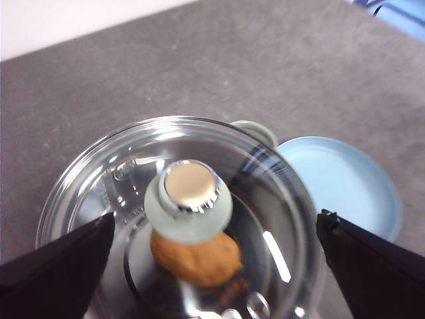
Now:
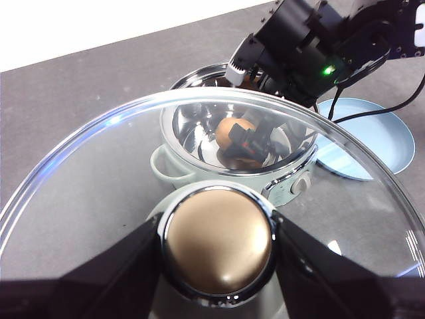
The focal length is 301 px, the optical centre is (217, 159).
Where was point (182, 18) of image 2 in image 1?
[64, 32]
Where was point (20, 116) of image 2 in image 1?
out of view
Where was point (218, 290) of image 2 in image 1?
moved
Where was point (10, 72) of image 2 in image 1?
out of view
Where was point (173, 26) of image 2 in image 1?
[52, 45]
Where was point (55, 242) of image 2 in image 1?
out of view
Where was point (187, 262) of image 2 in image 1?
moved
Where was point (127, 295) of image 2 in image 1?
on the gripper
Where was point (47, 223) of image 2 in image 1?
out of view
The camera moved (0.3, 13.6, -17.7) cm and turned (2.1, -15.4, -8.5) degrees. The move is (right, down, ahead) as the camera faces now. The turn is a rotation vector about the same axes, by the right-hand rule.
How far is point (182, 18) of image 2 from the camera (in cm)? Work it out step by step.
Same point in image 1: (64, 32)
Lens distortion: small
Corrected for the turn = (64, 32) rotated by (-2.1, 15.4, 8.5) degrees = (174, 41)
Parallax in y = 41 - 18 = 23 px
Pixels from centre = 41 - 159 = -118 px
Depth = (focal length * move down - pixels from centre * move ahead) / parallax = (301 * 13.6 - (-118) * (-17.7)) / 23 = (4093.6 - 2088.6) / 23 = 2005 / 23 = 87.2 cm
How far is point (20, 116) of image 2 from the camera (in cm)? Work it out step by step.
Same point in image 1: out of view, so can't triangulate
Depth by eye: about 65.2 cm
